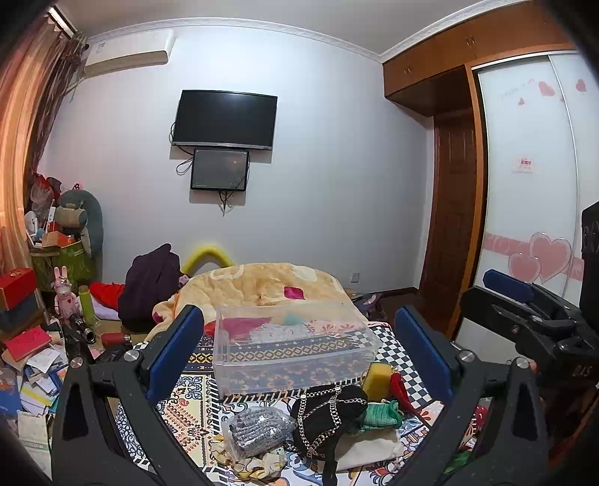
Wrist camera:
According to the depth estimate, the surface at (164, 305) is 2 feet from the camera.
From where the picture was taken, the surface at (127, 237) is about 4 feet away.
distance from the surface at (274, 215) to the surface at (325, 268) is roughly 2 feet
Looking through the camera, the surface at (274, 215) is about 6 feet away.
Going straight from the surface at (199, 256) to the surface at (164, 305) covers 3 feet.
